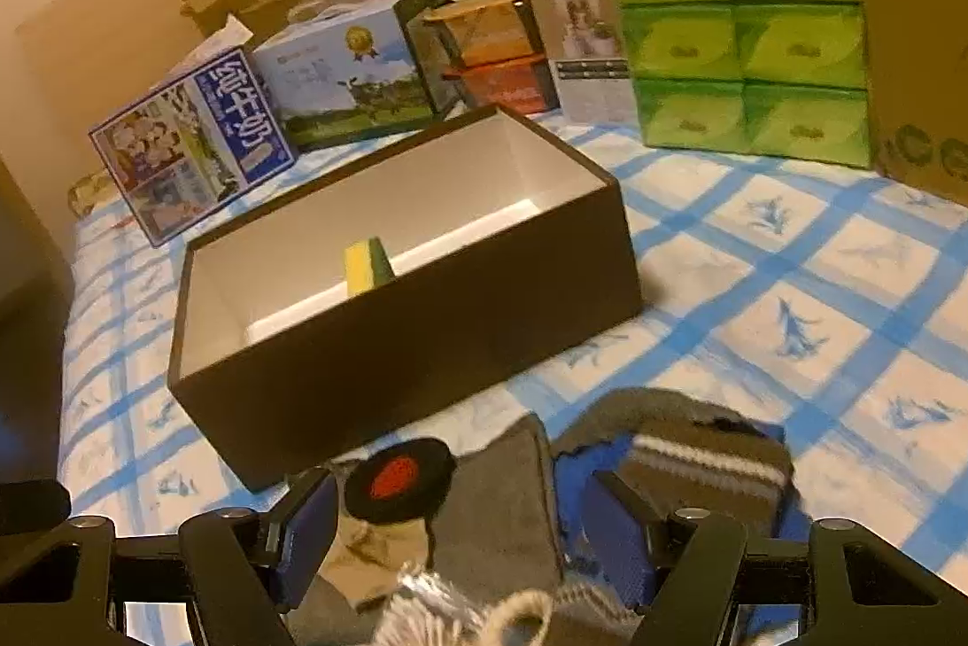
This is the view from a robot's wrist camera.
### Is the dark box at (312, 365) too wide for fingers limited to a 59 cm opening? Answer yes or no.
No

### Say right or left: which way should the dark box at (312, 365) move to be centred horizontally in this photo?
Right

